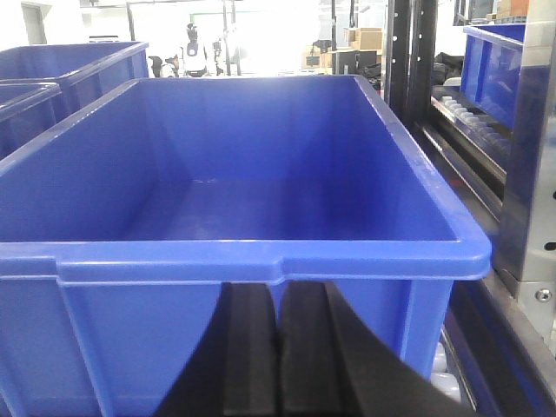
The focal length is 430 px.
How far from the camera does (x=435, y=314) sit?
0.257 m

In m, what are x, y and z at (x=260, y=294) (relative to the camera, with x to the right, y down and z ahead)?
(-0.004, 0.023, 0.100)

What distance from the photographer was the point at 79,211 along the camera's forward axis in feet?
1.489

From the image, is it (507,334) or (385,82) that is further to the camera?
(385,82)

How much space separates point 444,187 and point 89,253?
232mm

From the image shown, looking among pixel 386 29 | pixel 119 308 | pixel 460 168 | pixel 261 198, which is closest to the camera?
pixel 119 308

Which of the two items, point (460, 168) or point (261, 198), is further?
point (460, 168)

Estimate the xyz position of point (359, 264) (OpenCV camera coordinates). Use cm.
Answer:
(4.5, 3.8, 23.9)

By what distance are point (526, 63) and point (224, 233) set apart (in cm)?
38.1

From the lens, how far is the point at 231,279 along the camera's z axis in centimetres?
23.5

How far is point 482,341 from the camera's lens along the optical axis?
407 mm

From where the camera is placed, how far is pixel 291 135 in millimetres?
678

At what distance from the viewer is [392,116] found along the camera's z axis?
17.77 inches

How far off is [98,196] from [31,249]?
0.256 m

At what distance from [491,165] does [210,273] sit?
625mm

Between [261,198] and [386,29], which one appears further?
[386,29]

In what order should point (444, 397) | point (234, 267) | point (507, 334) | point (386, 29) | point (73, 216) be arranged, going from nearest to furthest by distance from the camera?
point (444, 397)
point (234, 267)
point (507, 334)
point (73, 216)
point (386, 29)

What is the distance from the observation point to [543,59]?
1.168 feet

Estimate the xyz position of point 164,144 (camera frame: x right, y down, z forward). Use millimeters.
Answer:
(-180, -81, 688)

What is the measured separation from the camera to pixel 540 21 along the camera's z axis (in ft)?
1.173

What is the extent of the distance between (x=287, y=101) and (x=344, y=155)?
0.122 metres

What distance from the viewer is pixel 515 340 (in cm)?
36.1

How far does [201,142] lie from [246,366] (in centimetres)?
63.3
